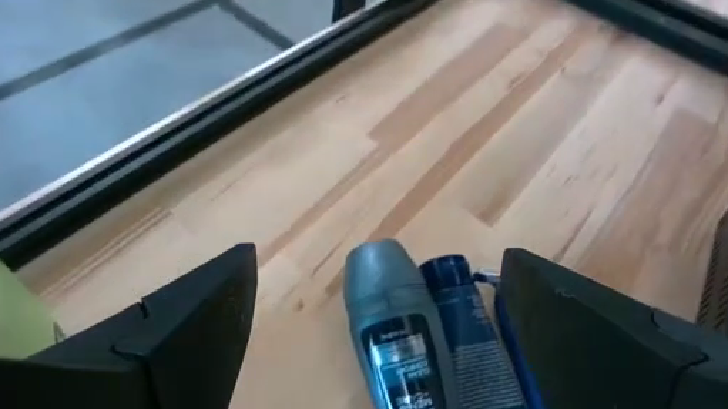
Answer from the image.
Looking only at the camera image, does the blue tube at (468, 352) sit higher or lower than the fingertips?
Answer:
The blue tube at (468, 352) is lower in the camera image.
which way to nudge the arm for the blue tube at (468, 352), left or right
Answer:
The blue tube at (468, 352) is positioned to the gripper's right.
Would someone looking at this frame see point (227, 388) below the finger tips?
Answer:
Yes.
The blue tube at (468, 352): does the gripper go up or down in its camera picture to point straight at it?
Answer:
Pointing the TCP at the blue tube at (468, 352) means moving it in the image down.
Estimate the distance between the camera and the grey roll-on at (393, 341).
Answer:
The depth of the grey roll-on at (393, 341) is 8.6in.
